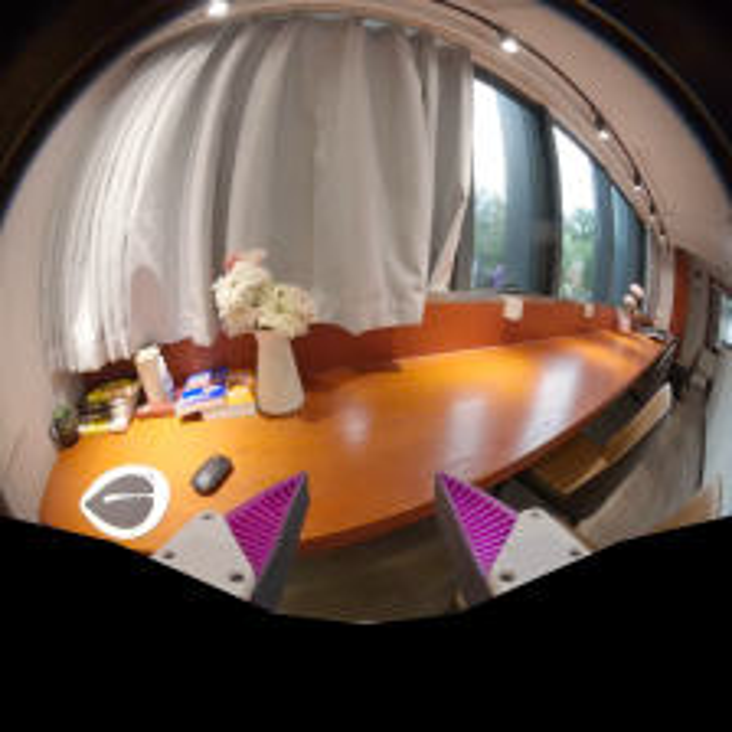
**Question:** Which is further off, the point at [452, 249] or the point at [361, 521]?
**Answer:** The point at [452, 249].

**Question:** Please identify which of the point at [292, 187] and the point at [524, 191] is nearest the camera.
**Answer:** The point at [292, 187].

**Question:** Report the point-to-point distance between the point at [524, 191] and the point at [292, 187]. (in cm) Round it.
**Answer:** ~131 cm.

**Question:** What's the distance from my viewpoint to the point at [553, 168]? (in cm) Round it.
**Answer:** ~105 cm.

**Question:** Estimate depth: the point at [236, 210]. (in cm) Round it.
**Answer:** ~59 cm.

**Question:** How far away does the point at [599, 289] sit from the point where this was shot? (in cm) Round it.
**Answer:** ~167 cm.

